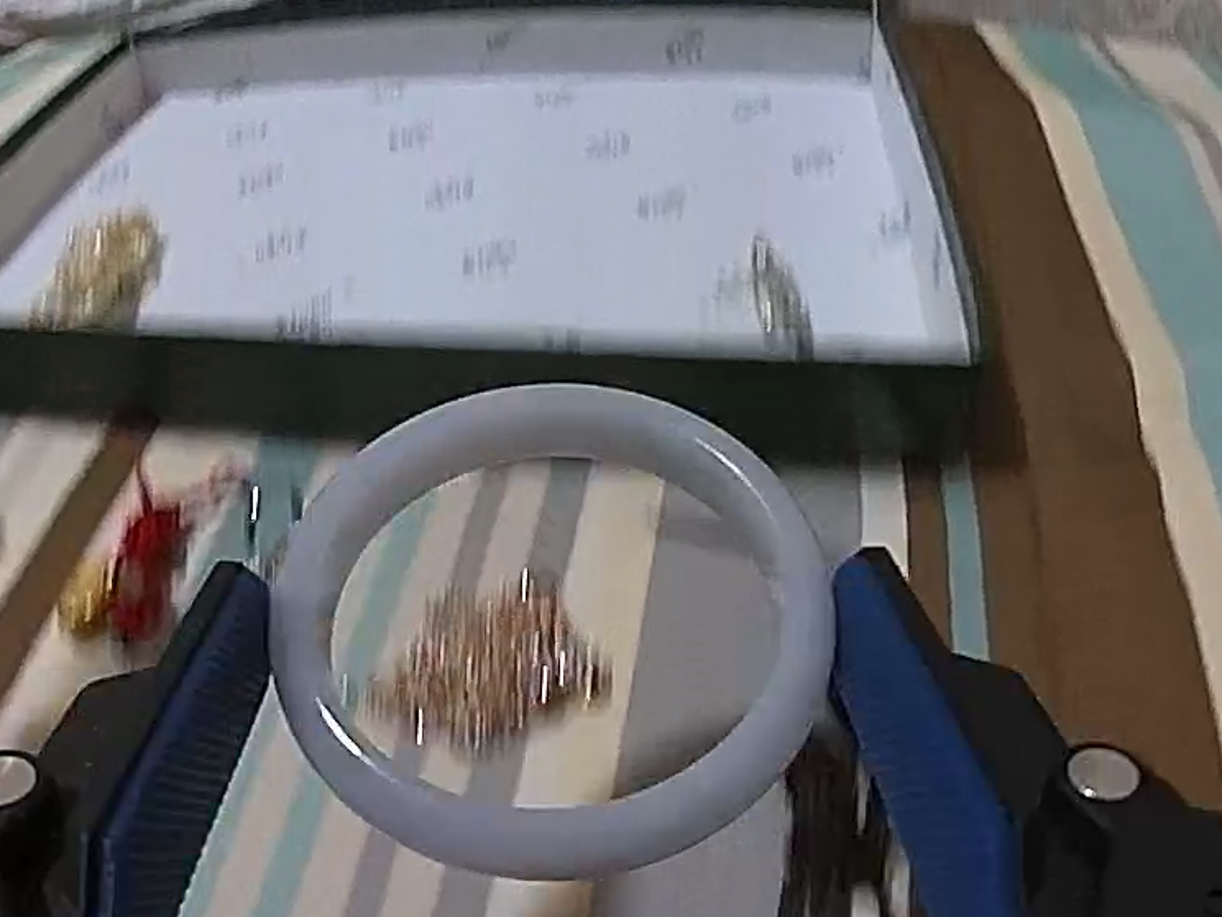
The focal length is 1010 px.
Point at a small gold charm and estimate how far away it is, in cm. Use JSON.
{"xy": [490, 663], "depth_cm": 20.0}
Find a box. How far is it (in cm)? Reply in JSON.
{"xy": [700, 211], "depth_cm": 32.3}
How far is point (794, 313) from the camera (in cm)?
27.4
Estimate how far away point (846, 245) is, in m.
0.302
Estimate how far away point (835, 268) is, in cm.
29.3
